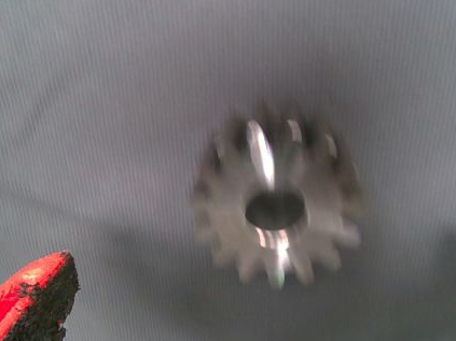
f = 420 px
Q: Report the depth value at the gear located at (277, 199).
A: 10.1cm
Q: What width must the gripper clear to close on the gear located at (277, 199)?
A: 3.9cm
